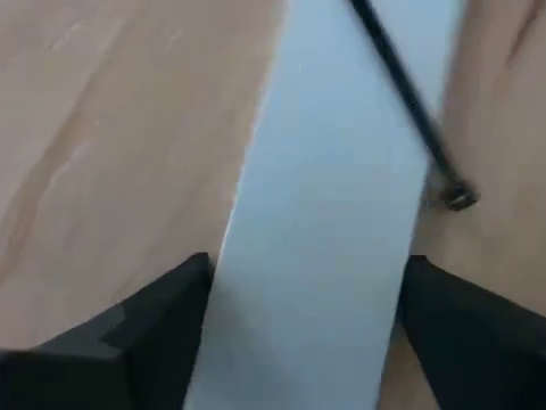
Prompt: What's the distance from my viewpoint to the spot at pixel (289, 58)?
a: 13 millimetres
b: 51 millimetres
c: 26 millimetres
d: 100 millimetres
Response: d

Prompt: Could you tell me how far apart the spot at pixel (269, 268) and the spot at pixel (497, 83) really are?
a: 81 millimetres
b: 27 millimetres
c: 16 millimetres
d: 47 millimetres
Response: a

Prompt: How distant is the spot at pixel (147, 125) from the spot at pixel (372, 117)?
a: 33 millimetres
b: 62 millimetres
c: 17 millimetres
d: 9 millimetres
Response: b

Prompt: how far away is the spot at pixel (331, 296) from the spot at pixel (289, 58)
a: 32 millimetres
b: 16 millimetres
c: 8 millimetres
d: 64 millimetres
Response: d

